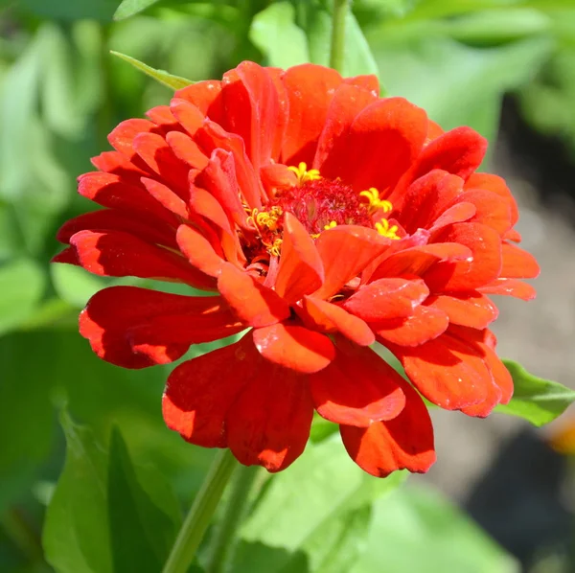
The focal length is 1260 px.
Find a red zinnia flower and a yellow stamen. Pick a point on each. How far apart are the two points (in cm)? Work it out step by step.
Red zinnia flower: pixel (301, 265), depth ≈ 20.1 cm
Yellow stamen: pixel (376, 200), depth ≈ 24.0 cm
Difference in the image plane ≈ 2.0 cm
Depth difference = 24.0 − 20.1 = 3.9 cm
Straight-line distance = √(difference in the image plane² + depth difference²) = √(2.0² + 3.9²) = 4.4 cm
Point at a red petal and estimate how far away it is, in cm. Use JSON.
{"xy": [150, 325], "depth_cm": 19.6}
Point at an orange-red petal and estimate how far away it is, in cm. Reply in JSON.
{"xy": [394, 440], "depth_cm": 20.2}
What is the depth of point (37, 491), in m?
0.351
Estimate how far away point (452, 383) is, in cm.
19.9
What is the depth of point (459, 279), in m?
0.206
